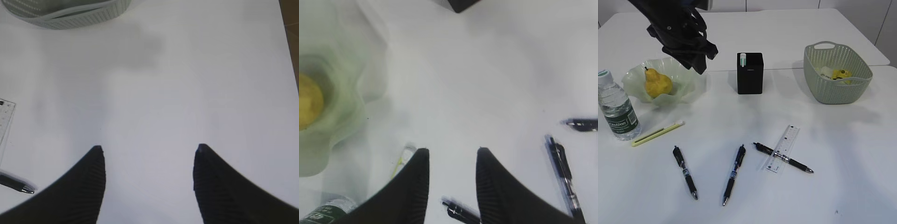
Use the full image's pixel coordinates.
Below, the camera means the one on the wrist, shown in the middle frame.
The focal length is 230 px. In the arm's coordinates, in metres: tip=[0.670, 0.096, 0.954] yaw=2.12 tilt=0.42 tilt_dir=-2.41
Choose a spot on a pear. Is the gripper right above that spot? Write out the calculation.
Pear: at (308, 101)
Going straight down, the gripper lands at: (461, 135)
Offset right in the image: about -0.176 m
Offset up in the image: about 0.041 m
Image right, in the arm's axes = (cos(yaw), sin(yaw)) = (cos(2.12), sin(2.12)) = (-0.522, 0.853)
Image up, in the arm's axes = (-sin(yaw), cos(yaw)) = (-0.853, -0.522)
Move = offset right * image right + offset up * image up = -0.176 * (-0.522, 0.853) + 0.041 * (-0.853, -0.522) = (0.057, -0.172) m
New position = tip + move = (0.670, 0.096) + (0.057, -0.172) = (0.727, -0.076) m
Distance to move = sqrt(0.057^2 + (-0.172)^2) = 0.181 m
Lined up (within 0.02 m)? 0.181 >= 0.02, so no
